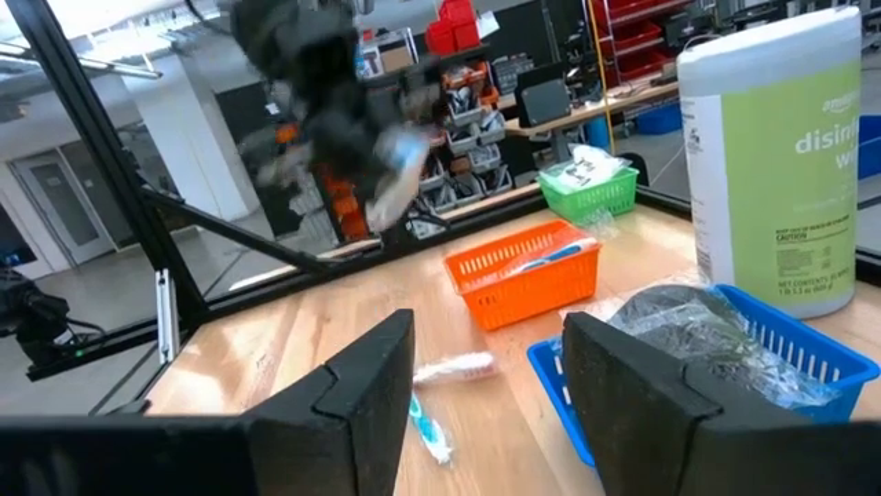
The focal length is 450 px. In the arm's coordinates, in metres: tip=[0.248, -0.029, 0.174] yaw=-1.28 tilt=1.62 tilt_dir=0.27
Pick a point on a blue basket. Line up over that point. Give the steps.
Blue basket: at (823, 358)
Going straight down, the gripper lands: below the image
Offset right in the image ≈ 0.164 m
Offset up in the image ≈ 0.112 m
Image right, in the arm's axes = (cos(yaw), sin(yaw)) = (cos(-1.28), sin(-1.28)) = (0.287, -0.958)
Image up, in the arm's axes = (-sin(yaw), cos(yaw)) = (0.958, 0.287)
Move = offset right · image right + offset up · image up = 0.164 · (0.287, -0.958) + 0.112 · (0.958, 0.287) = (0.154, -0.125) m
Goal = tip + move = (0.248, -0.029) + (0.154, -0.125) = (0.402, -0.154) m
Length of the move = √(0.154² + (-0.125)²) = 0.198 m
Lined up already (within 0.02 m)? 0.198 ≥ 0.02, so no
